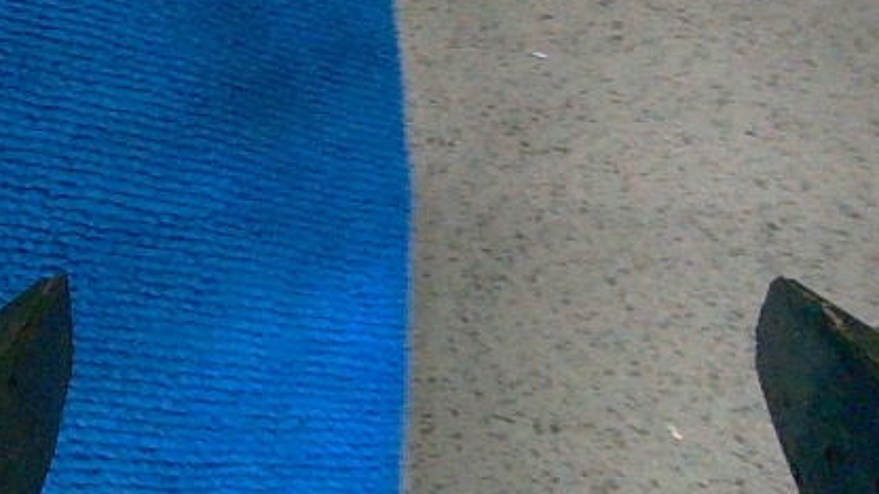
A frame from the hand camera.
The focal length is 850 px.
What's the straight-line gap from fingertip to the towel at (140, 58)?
8.3 centimeters.
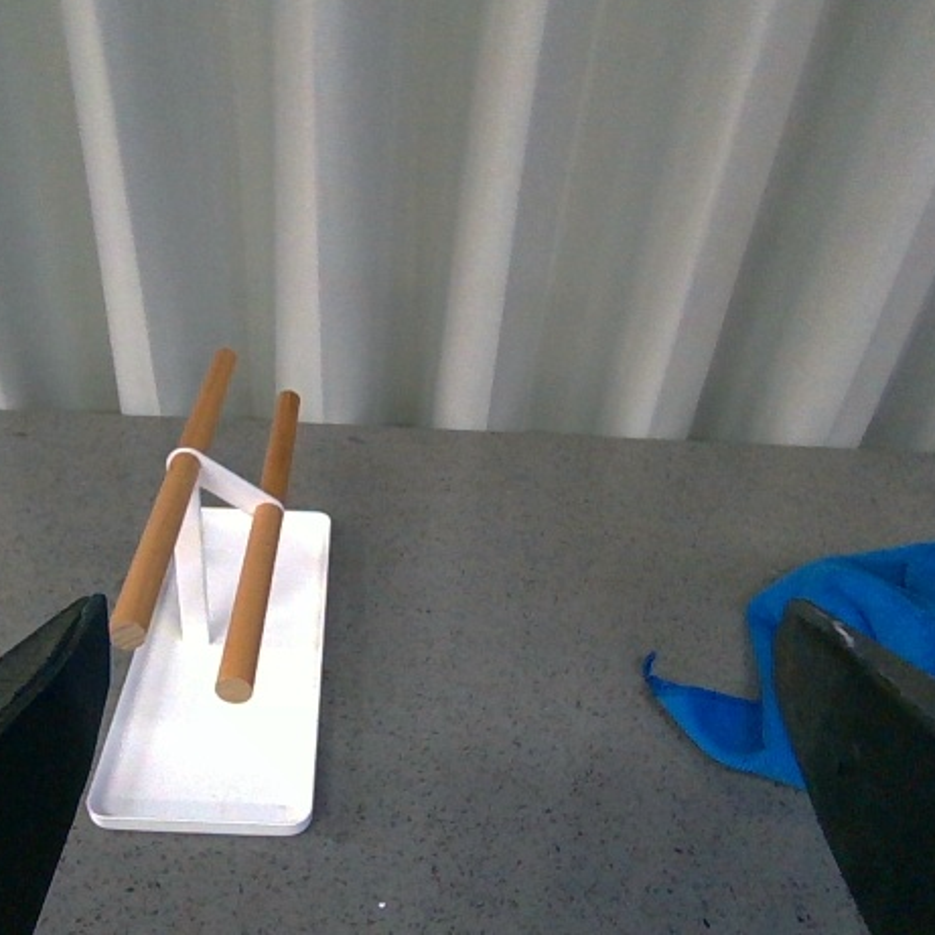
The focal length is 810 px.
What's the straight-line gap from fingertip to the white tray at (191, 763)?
35.2 centimeters.
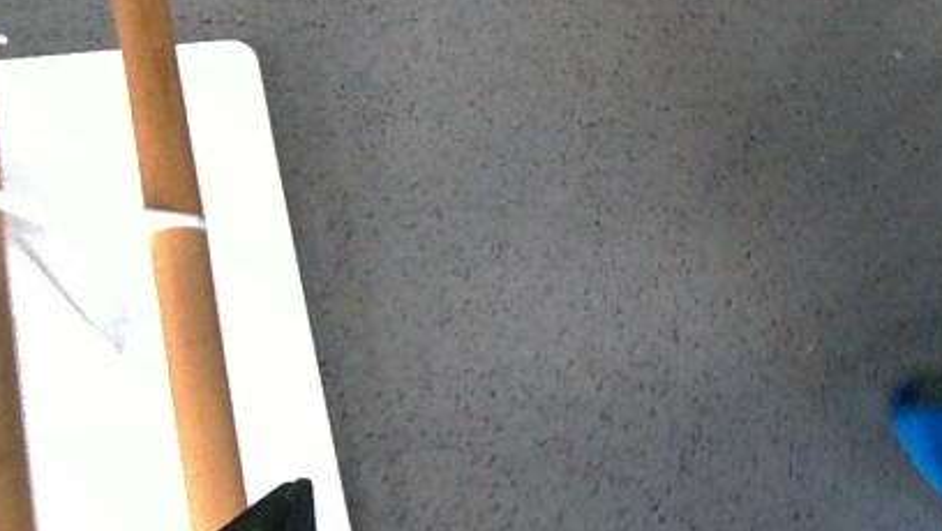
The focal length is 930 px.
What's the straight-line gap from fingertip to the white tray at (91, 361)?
30.0 centimeters.
